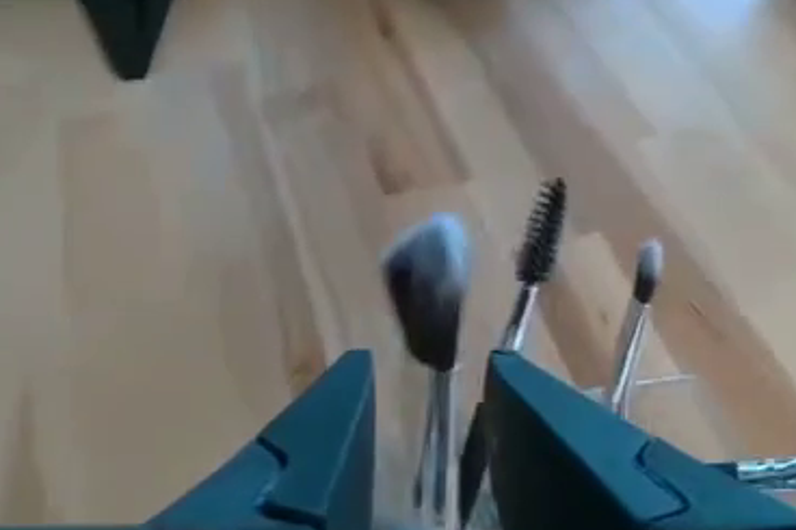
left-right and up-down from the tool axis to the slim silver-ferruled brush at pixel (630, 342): 9 cm to the right and 7 cm down.
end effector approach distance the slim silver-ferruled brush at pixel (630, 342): 15 cm.
